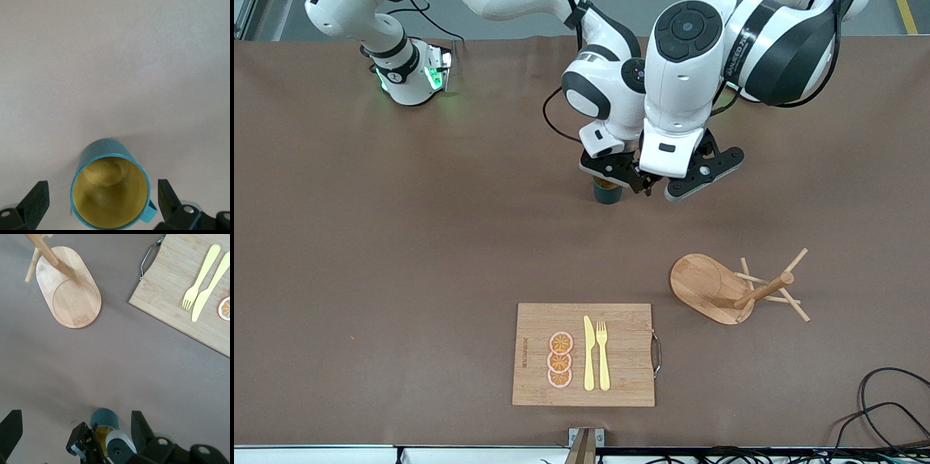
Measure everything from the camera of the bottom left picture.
- What is the projected distance from the fingertips to the cup seen at x=104, y=418 along the approach direction? Give it in cm. No need to be exact.
= 29
- Left or right: where is the cup seen at x=104, y=418 relative to the jaws?
= right
